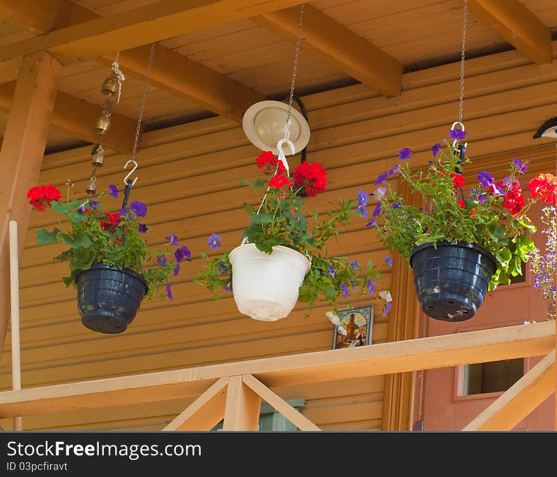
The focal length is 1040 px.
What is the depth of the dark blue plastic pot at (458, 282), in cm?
374.2
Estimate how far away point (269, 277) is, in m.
3.871
